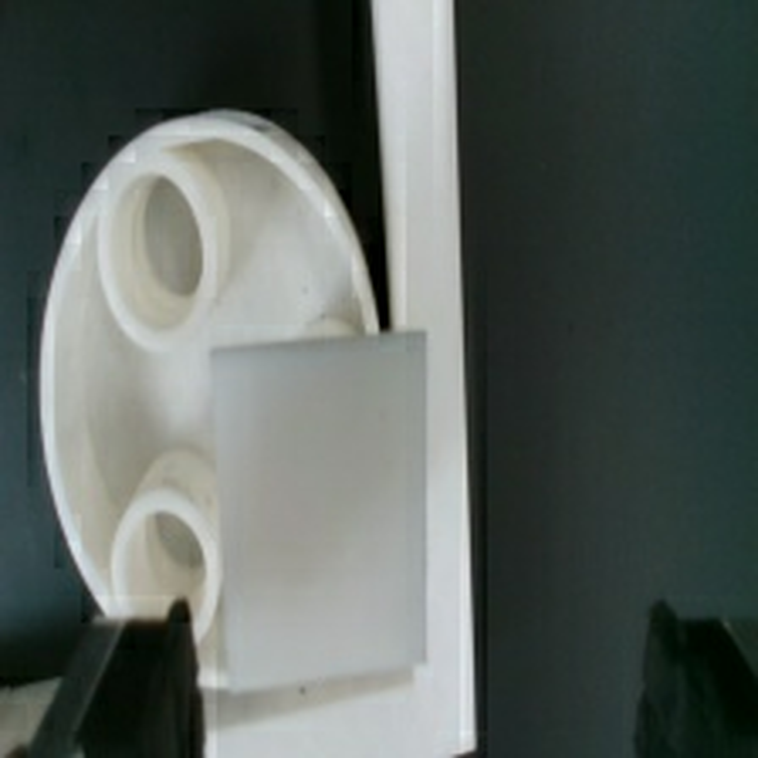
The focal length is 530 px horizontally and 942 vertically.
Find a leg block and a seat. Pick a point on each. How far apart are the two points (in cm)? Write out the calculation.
Leg block: pixel (323, 509), depth ≈ 9.1 cm
Seat: pixel (153, 340), depth ≈ 15.5 cm
Gap in the image plane ≈ 5.9 cm
Depth gap = 15.5 − 9.1 = 6.4 cm
Distance = √(gap in the image plane² + depth gap²) = √(5.9² + 6.4²) = 8.7 cm
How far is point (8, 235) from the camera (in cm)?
17.5
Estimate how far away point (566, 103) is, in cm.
18.1
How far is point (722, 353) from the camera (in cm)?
20.1
